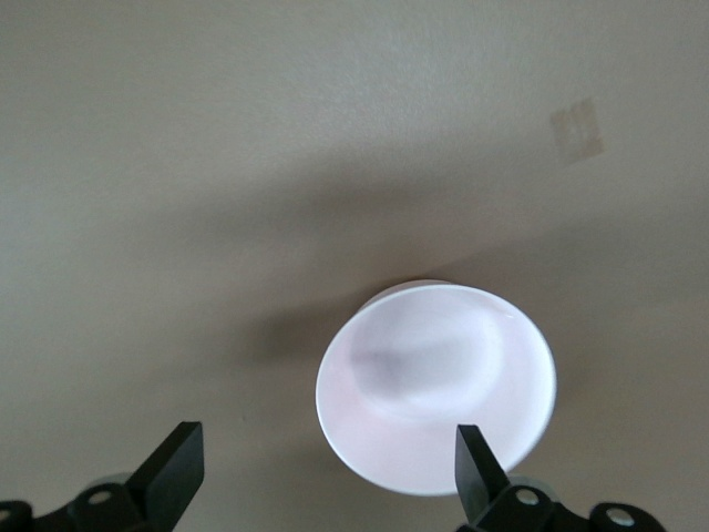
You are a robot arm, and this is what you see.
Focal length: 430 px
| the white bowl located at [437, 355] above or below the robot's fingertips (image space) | Above. |
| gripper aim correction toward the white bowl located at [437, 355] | Right 56 mm; up 5 mm. |
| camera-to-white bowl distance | 252 mm. |
